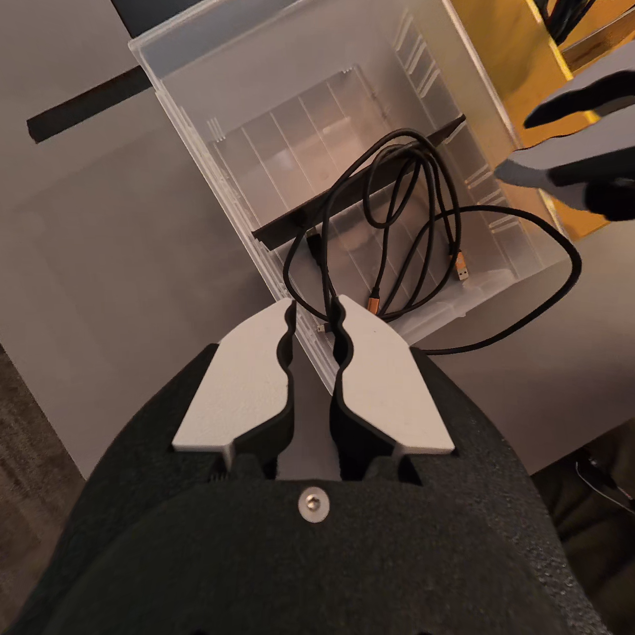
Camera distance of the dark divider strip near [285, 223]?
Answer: Roughly 22.4 cm.
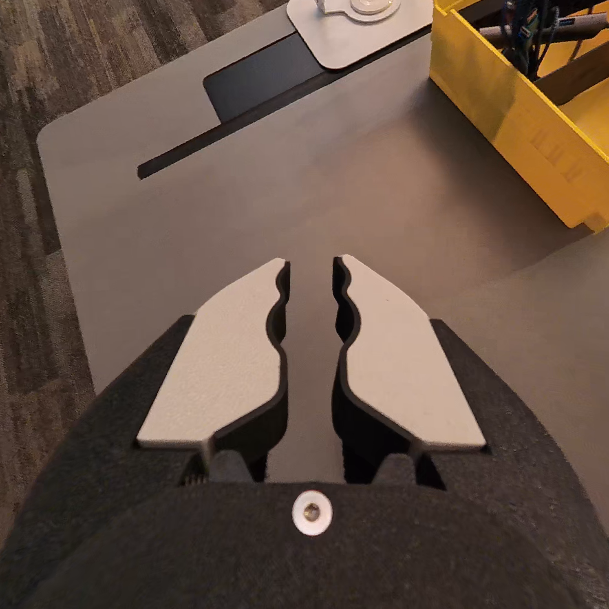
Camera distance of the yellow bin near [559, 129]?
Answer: Roughly 27.5 cm.
